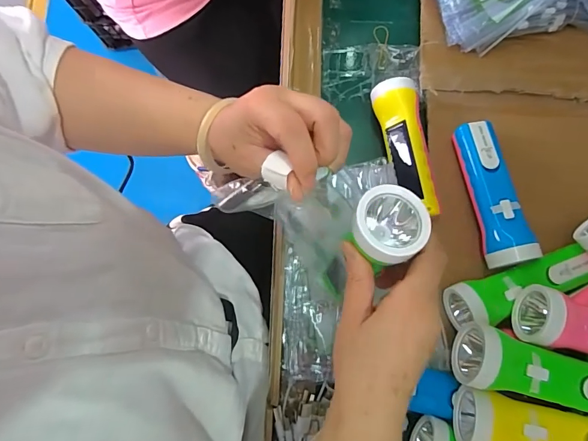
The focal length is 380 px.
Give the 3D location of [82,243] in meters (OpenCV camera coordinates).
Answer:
(-0.133, 0.015, 0.257)

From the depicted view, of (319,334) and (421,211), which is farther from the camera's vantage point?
(319,334)

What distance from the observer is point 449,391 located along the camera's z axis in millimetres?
361

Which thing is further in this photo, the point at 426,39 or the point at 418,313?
the point at 426,39

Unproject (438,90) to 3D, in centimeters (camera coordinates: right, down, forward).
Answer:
(17.9, -16.0, 45.4)

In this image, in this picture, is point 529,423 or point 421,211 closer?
point 421,211

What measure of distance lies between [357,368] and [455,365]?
126 millimetres

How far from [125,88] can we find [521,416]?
0.447 metres

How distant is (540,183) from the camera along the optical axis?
445 millimetres

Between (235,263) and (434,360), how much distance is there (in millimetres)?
264

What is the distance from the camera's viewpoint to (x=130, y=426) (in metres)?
0.228

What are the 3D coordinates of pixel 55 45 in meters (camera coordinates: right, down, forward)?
(-0.208, -0.154, 0.359)

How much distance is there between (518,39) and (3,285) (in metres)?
0.551

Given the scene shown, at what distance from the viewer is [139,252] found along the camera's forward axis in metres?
0.299

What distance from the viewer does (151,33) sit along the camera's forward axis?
27.76 inches

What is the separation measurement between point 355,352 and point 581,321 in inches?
8.74

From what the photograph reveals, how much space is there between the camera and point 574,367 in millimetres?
309

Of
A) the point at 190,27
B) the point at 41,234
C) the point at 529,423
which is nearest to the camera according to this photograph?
the point at 41,234

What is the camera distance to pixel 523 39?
44.7cm

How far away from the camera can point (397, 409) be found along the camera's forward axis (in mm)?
247

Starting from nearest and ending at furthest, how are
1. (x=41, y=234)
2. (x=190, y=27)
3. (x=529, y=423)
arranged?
(x=41, y=234), (x=529, y=423), (x=190, y=27)

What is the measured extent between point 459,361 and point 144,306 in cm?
26.2

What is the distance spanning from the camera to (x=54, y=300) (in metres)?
0.231
